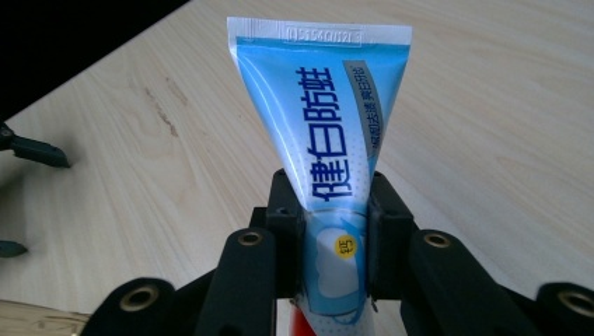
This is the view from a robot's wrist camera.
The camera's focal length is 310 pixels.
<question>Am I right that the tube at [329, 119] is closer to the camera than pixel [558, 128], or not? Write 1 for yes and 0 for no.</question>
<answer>1</answer>
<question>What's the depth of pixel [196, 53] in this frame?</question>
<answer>32.6 cm.</answer>
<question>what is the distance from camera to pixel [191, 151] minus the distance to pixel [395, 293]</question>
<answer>17.9 cm.</answer>
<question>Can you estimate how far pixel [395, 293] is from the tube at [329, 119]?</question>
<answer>4.9 cm.</answer>
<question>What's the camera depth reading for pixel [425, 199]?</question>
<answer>18.7 cm.</answer>
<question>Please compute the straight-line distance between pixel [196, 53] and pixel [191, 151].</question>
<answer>13.1 cm.</answer>
